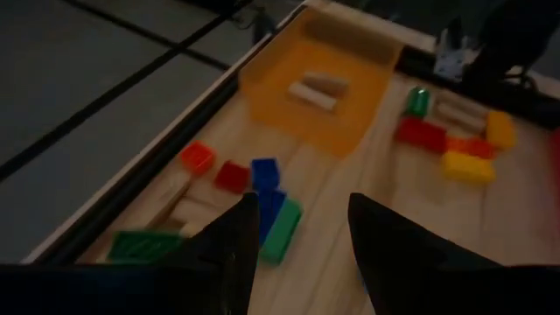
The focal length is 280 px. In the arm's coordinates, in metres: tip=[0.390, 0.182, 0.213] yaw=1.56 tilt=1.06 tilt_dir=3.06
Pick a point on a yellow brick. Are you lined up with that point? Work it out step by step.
Yellow brick: at (465, 167)
Where the gripper would land, going straight down: below the image
Error right in the image ≈ 0.268 m
Error up in the image ≈ 0.190 m
Image right, in the arm's axes = (cos(yaw), sin(yaw)) = (cos(1.56), sin(1.56)) = (0.011, 1.000)
Image up, in the arm's axes = (-sin(yaw), cos(yaw)) = (-1.000, 0.011)
Move = error right * image right + error up * image up = 0.268 * (0.011, 1.000) + 0.190 * (-1.000, 0.011) = (-0.187, 0.270) m
New position = tip + move = (0.390, 0.182) + (-0.187, 0.270) = (0.203, 0.452) m
Length of the move = sqrt((-0.187)^2 + 0.270^2) = 0.328 m
Lined up (within 0.02 m)? 0.328 >= 0.02, so no
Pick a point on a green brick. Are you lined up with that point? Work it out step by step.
Green brick: at (278, 239)
Where the gripper would land, going straight down: below the image
Error right in the image ≈ 0.005 m
Error up in the image ≈ 0.068 m
Image right, in the arm's axes = (cos(yaw), sin(yaw)) = (cos(1.56), sin(1.56)) = (0.011, 1.000)
Image up, in the arm's axes = (-sin(yaw), cos(yaw)) = (-1.000, 0.011)
Move = error right * image right + error up * image up = 0.005 * (0.011, 1.000) + 0.068 * (-1.000, 0.011) = (-0.068, 0.006) m
New position = tip + move = (0.390, 0.182) + (-0.068, 0.006) = (0.322, 0.188) m
Length of the move = sqrt((-0.068)^2 + 0.006^2) = 0.068 m
Lined up (within 0.02 m)? 0.068 >= 0.02, so no
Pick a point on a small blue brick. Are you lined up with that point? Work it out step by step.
Small blue brick: at (265, 171)
Where the gripper would land, going straight down: below the image
Error right in the image ≈ -0.011 m
Error up in the image ≈ 0.155 m
Image right, in the arm's axes = (cos(yaw), sin(yaw)) = (cos(1.56), sin(1.56)) = (0.011, 1.000)
Image up, in the arm's axes = (-sin(yaw), cos(yaw)) = (-1.000, 0.011)
Move = error right * image right + error up * image up = -0.011 * (0.011, 1.000) + 0.155 * (-1.000, 0.011) = (-0.155, -0.009) m
New position = tip + move = (0.390, 0.182) + (-0.155, -0.009) = (0.235, 0.173) m
Length of the move = sqrt((-0.155)^2 + (-0.009)^2) = 0.155 m
Lined up (within 0.02 m)? 0.155 >= 0.02, so no
